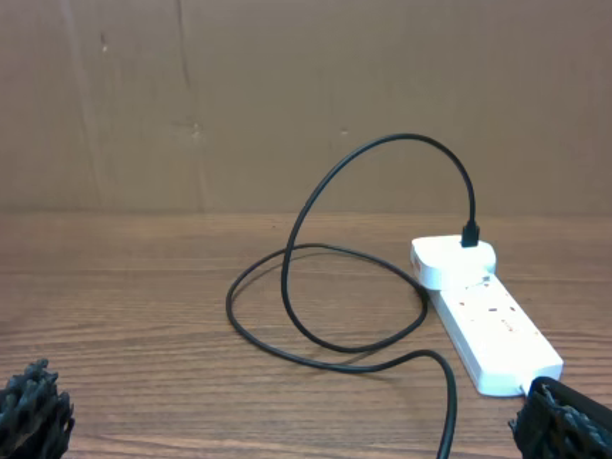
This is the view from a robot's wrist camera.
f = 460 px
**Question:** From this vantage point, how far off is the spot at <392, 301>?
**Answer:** 17.2 in

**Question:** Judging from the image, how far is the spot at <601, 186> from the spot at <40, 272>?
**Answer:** 26.9 in

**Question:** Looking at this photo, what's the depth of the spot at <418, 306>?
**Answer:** 17.0 in

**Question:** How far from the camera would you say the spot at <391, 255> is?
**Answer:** 20.4 in

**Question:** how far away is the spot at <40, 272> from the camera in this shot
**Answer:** 19.7 in

